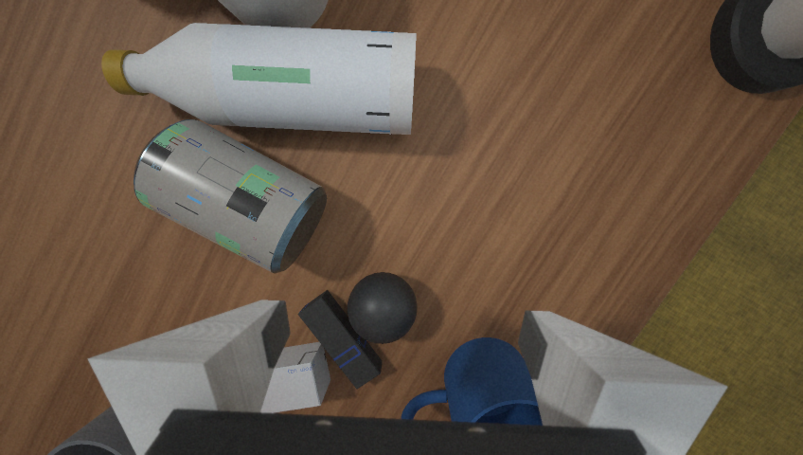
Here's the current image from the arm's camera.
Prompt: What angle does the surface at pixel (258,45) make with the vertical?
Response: 69°

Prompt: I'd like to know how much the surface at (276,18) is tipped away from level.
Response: 88°

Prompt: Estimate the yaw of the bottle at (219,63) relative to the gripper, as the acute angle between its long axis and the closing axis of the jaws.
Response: 1°

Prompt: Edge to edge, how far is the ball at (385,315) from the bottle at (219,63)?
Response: 0.108 m

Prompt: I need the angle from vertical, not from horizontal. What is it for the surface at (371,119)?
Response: 33°

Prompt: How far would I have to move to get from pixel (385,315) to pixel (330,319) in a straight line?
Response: 0.062 m

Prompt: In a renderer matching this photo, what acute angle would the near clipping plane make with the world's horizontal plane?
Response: 8°

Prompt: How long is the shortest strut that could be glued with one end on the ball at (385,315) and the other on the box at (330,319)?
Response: 0.011 m

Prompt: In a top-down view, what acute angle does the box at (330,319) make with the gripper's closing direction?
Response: 52°

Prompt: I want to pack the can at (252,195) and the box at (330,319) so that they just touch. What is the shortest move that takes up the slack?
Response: 0.037 m

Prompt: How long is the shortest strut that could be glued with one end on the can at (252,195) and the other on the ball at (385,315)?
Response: 0.053 m

